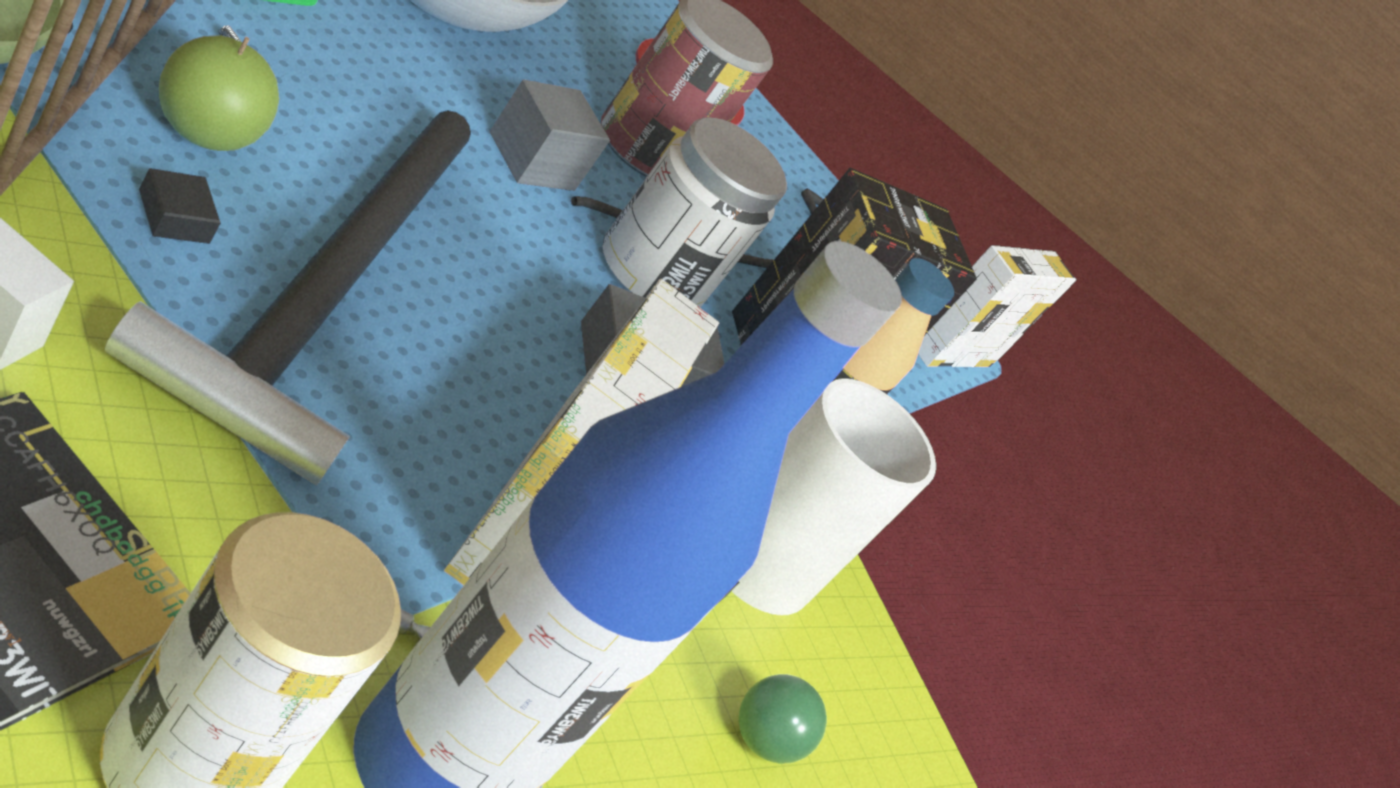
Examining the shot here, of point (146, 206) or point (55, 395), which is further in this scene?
point (146, 206)

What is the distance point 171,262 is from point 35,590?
0.219 metres

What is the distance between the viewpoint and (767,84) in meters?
2.967

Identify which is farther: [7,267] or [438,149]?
[438,149]

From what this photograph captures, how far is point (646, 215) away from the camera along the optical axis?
95.4 centimetres

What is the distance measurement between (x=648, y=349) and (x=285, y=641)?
30.4cm

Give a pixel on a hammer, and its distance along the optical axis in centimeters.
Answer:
(288, 320), 75.6 centimeters

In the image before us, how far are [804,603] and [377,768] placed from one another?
0.298m

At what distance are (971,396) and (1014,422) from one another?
0.293 ft

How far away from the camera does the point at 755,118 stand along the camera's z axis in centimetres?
124.4

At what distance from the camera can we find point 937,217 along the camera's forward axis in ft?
3.224

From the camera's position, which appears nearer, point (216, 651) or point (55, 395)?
point (216, 651)

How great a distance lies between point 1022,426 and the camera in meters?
2.633

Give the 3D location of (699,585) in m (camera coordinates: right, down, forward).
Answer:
(0.000, 0.065, 0.545)

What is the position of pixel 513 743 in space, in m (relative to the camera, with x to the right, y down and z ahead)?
(-0.070, 0.131, 0.598)

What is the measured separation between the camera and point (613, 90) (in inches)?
45.07

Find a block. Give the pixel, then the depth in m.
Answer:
(548,135), 0.969 m

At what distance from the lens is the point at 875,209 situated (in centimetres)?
94.1

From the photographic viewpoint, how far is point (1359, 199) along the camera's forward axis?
3100mm
